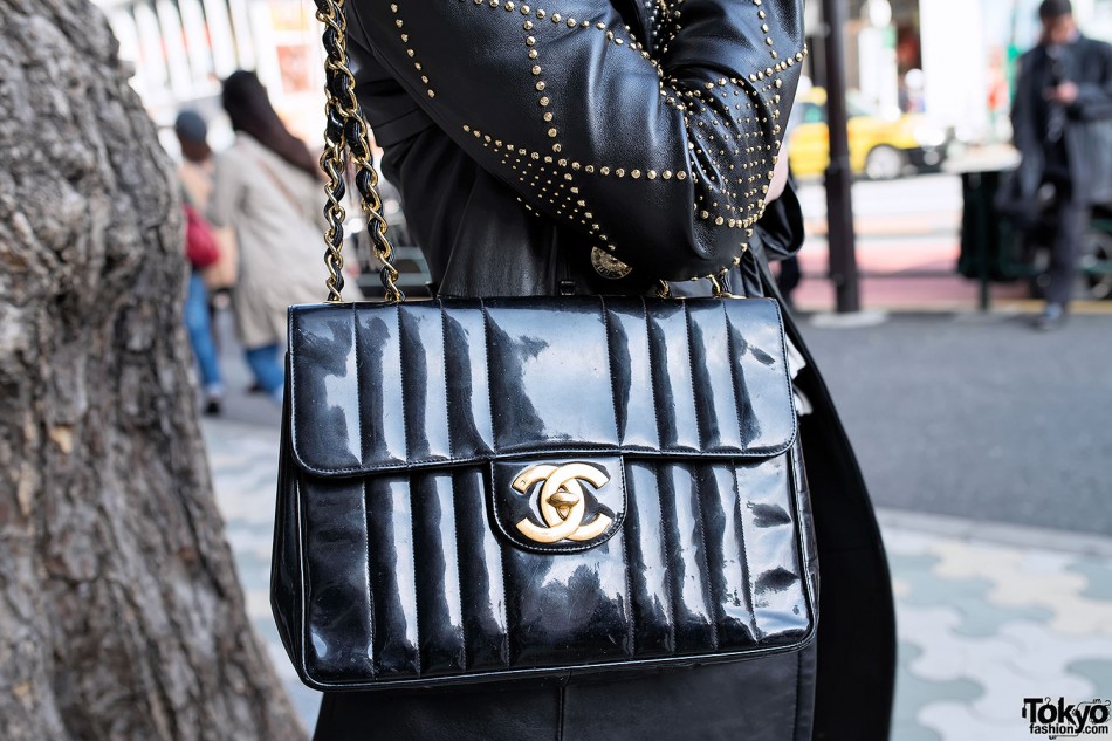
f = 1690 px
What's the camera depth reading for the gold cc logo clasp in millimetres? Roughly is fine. Roughly 985 mm from the viewpoint.
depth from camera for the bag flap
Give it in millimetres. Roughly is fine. Estimated at 1005 mm.
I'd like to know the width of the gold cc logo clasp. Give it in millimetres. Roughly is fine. That'd be about 59 mm.
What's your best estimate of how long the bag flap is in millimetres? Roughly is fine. Around 297 mm long.
